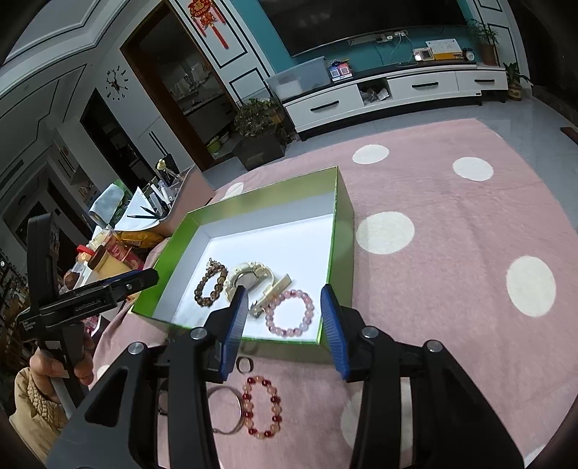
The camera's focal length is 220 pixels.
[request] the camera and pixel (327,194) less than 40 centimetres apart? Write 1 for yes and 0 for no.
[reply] 1
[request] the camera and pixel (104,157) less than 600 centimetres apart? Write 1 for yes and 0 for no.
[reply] 1
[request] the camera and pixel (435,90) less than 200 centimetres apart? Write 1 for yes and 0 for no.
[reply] 1
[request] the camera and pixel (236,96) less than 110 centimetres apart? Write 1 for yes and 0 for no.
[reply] 0
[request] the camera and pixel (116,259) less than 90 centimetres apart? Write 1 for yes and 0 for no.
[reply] 1
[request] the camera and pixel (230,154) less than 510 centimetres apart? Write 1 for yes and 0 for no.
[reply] 1
